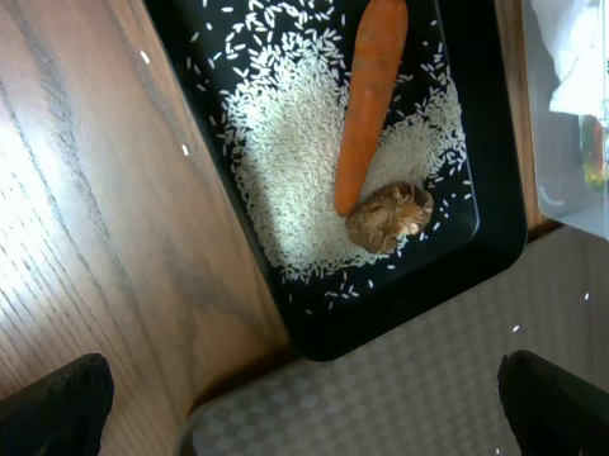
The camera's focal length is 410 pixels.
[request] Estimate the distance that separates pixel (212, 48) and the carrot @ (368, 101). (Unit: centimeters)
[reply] My estimate is 9.5 cm.
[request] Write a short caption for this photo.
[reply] A top-down view of a black tray of food on a wooden surface, with dark gripper fingers in the lower corners.
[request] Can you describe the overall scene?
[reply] A black tray holding several food items sits on a wood-grain surface, seen from above. A clear plastic container is partly visible at the upper right, and a grey-brown textured surface runs along the lower part of the view. Two dark gripper fingers show at the bottom left and right.
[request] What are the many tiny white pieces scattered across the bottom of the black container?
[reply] Grains of uncooked rice
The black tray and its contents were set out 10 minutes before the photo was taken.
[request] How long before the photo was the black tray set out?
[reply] 10 minutes
